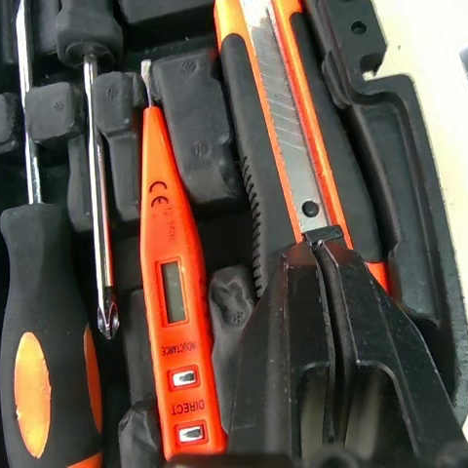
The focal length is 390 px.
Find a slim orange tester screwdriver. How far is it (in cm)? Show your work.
Pixel: (168, 283)
Edge pixels: (142, 261), (201, 254)
Size in pixels = sqrt((201 - 142)**2 + (261 - 254)**2) = 59 px
Real size ~ 1.7 cm
Depth = focal length * real size / size in pixels = 390 * 1.7 / 59 = 11.2 cm
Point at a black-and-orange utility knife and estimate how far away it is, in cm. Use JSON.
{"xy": [289, 136], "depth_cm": 11.6}
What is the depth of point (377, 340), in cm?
6.4
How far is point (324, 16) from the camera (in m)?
0.12
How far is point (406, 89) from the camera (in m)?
0.11
